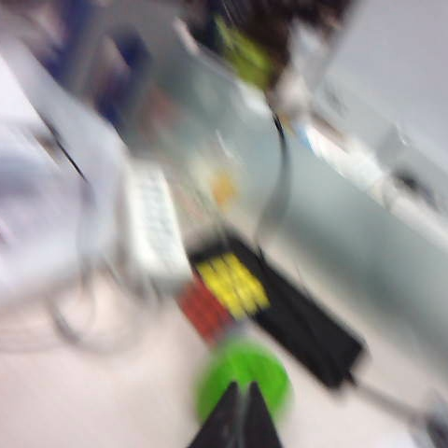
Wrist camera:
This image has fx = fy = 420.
Would moving the gripper 60 centimetres in its pointing direction leave it still before the power strip?

No

Exercise: find the lateral displacement from the fingertips to the power strip. (in cm) Digits only. Count left as positive.

+12.5

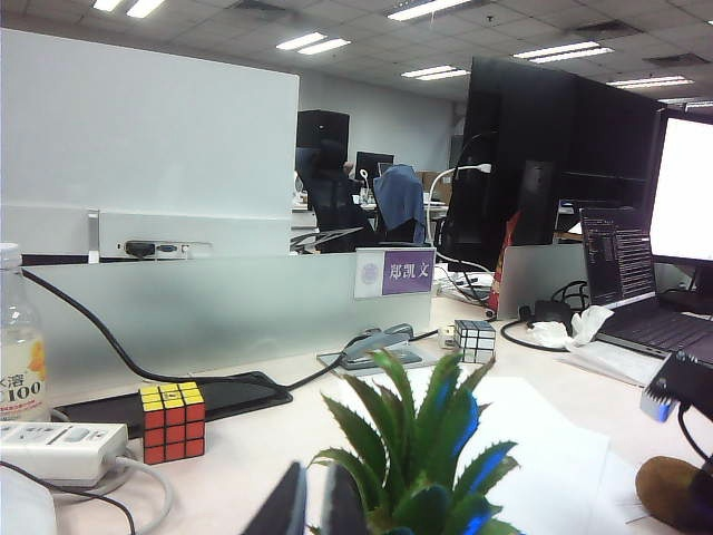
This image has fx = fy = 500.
Would moving the gripper 10 centimetres in its pointing direction leave it still before the power strip at pixel <65, 454>?

Yes

Exercise: find the lateral displacement from the fingertips to the power strip at pixel <65, 454>. (in cm) Digits only. Positive means left.

+25.0

